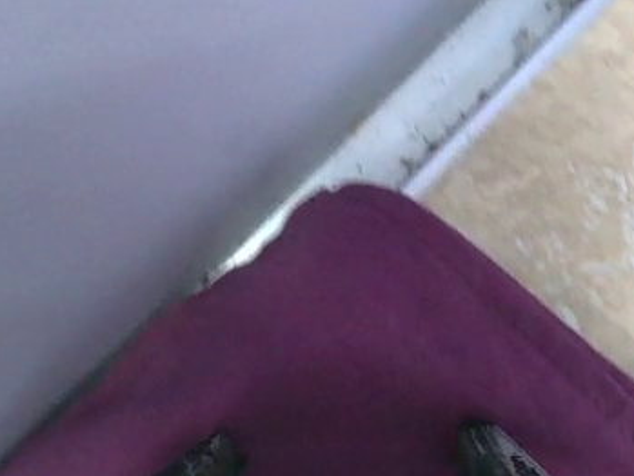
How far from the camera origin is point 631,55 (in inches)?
6.07

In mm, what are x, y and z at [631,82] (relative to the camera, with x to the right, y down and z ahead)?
(63, -31, 154)

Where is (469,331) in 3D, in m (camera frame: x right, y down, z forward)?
(0.030, 0.019, 0.151)

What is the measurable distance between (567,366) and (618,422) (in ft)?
0.05

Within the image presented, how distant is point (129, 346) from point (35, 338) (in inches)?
0.78

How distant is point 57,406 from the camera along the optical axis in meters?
0.17

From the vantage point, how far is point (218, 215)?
0.16 meters

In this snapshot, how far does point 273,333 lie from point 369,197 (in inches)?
1.29

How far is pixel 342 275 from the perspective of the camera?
154 millimetres

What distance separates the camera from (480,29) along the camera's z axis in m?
0.16

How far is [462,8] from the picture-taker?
156 mm

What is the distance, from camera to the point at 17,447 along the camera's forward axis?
165 millimetres

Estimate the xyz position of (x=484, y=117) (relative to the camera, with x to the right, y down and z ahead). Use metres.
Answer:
(0.034, -0.024, 0.156)

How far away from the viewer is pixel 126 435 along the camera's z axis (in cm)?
15.7

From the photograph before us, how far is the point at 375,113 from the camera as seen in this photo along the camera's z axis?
0.16 metres

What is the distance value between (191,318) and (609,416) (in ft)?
0.28

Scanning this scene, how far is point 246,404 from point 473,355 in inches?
1.81
